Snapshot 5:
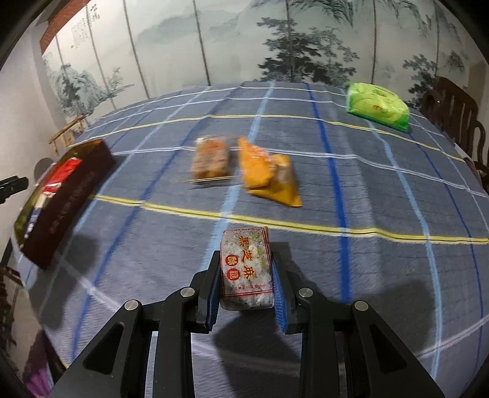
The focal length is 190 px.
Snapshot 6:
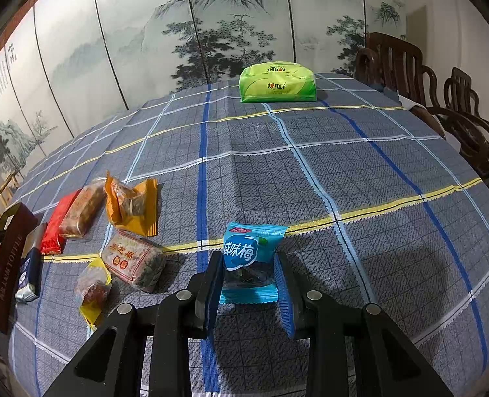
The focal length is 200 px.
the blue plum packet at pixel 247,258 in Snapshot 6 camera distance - 110 mm
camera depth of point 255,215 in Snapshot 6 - 158 mm
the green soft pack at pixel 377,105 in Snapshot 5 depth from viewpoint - 250 mm
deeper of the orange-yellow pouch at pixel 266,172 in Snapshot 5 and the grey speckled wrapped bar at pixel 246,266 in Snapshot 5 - the orange-yellow pouch
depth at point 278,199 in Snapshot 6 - 167 mm
